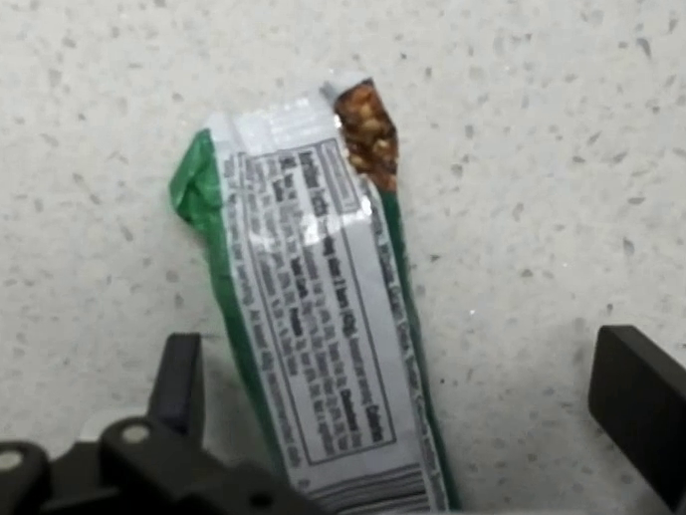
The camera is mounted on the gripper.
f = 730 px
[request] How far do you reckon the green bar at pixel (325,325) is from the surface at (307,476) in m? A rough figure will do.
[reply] Going straight from the green bar at pixel (325,325) to the surface at (307,476) covers 0.03 m.
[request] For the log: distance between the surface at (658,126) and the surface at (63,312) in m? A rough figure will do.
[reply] Going straight from the surface at (658,126) to the surface at (63,312) covers 0.14 m.
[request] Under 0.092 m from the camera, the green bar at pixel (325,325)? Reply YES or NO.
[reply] NO
